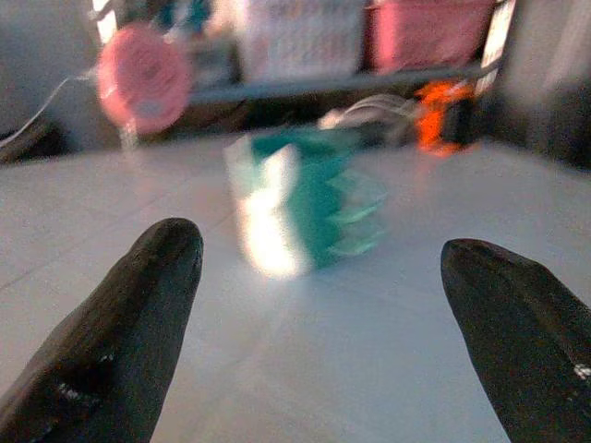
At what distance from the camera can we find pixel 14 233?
0.399 meters

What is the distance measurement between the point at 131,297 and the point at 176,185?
452 mm

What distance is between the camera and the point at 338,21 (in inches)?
26.51

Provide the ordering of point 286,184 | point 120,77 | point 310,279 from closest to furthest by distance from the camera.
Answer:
point 286,184
point 310,279
point 120,77

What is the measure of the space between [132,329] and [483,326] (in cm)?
7.1

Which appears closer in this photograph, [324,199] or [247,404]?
[247,404]

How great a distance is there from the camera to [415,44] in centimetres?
74.5

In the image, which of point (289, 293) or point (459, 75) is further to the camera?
point (459, 75)

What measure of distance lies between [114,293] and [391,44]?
78.1 cm

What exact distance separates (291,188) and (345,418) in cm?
13.8

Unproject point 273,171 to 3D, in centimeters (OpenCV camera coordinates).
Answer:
(-1.5, -3.2, 24.4)

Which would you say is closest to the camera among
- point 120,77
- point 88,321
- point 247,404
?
point 88,321

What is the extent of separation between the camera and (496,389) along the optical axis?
76 mm

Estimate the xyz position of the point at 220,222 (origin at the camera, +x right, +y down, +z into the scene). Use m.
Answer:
(-0.079, 0.003, 0.384)

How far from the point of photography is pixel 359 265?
0.991ft

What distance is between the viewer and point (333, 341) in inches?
9.12

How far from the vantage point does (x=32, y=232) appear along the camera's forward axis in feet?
1.306

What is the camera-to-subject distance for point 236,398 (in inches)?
7.88

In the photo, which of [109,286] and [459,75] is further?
[459,75]

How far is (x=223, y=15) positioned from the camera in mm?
706

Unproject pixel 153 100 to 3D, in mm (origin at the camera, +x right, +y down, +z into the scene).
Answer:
(-229, -192, 597)

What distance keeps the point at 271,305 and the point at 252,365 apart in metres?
0.054

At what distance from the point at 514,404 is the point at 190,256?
0.076 m
